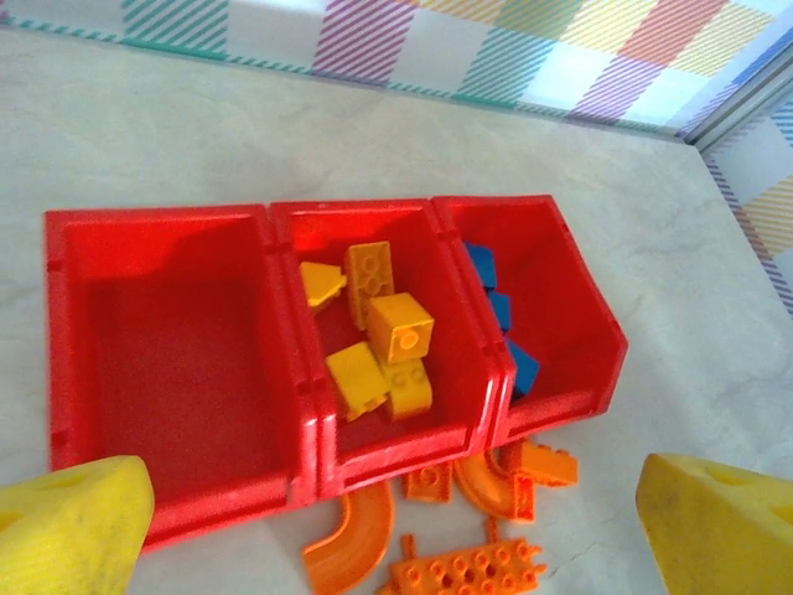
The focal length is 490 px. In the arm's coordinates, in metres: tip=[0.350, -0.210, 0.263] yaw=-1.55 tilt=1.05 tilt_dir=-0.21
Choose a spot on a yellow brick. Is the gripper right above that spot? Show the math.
Yellow brick: pixel (398, 321)
Spot straight below the gripper: (241, 559)
Gap right in the picture ≈ 0.075 m
Gap up in the picture ≈ 0.141 m
Picture right, in the arm's axes = (cos(yaw), sin(yaw)) = (cos(-1.55), sin(-1.55)) = (0.021, -1.000)
Picture up, in the arm's axes = (-sin(yaw), cos(yaw)) = (1.000, 0.021)
Move = gap right * picture right + gap up * picture up = 0.075 * (0.021, -1.000) + 0.141 * (1.000, 0.021) = (0.143, -0.072) m
Goal = tip + move = (0.350, -0.210) + (0.143, -0.072) = (0.493, -0.282) m
Length of the move = sqrt(0.143^2 + (-0.072)^2) = 0.160 m
Lined up (within 0.02 m)? 0.160 >= 0.02, so no
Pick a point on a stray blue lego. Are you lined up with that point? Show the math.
Stray blue lego: pixel (483, 257)
Spot straight below the gripper: (241, 559)
Gap right in the picture ≈ 0.160 m
Gap up in the picture ≈ 0.228 m
Picture right, in the arm's axes = (cos(yaw), sin(yaw)) = (cos(-1.55), sin(-1.55)) = (0.021, -1.000)
Picture up, in the arm's axes = (-sin(yaw), cos(yaw)) = (1.000, 0.021)
Move = gap right * picture right + gap up * picture up = 0.160 * (0.021, -1.000) + 0.228 * (1.000, 0.021) = (0.231, -0.155) m
Goal = tip + move = (0.350, -0.210) + (0.231, -0.155) = (0.581, -0.365) m
Length of the move = sqrt(0.231^2 + (-0.155)^2) = 0.278 m
Lined up (within 0.02 m)? 0.278 >= 0.02, so no
